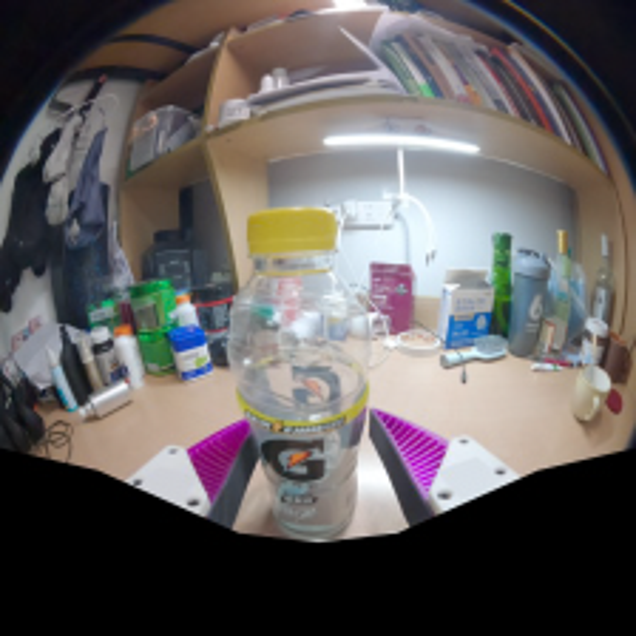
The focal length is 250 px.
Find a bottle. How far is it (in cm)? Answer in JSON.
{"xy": [302, 387], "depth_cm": 8.6}
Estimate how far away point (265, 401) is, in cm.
9.0
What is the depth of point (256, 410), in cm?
9.3
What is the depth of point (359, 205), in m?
0.66
